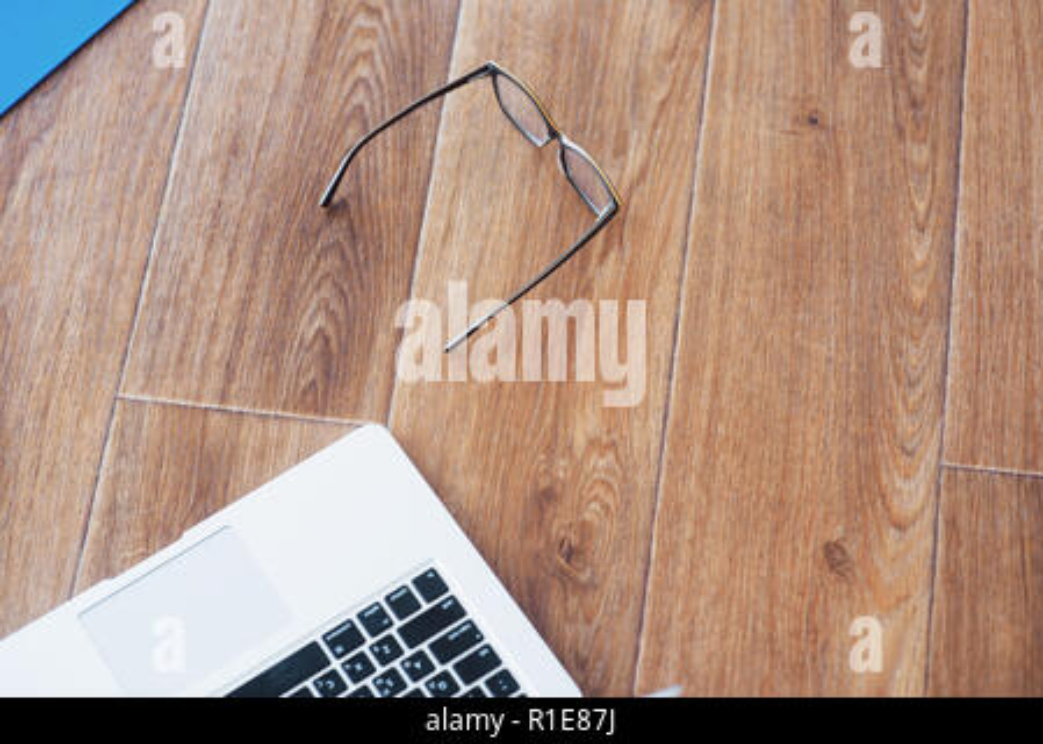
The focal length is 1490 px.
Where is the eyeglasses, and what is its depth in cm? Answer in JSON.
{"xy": [537, 136], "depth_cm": 99.2}
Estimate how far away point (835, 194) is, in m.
0.987
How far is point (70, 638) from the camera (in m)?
0.898
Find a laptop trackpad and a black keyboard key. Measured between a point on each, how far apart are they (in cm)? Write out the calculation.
Laptop trackpad: at (186, 617), depth ~ 90.1 cm
Black keyboard key: at (284, 673), depth ~ 88.5 cm
Gap in the image plane ~ 6.9 cm
Depth gap = 90.1 - 88.5 = 1.6 cm
Straight-line distance = sqrt(gap in the image plane**2 + depth gap**2) = sqrt(6.9**2 + 1.6**2) = 7.1 cm
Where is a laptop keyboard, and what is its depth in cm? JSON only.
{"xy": [393, 652], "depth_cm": 89.1}
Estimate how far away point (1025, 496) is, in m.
0.954
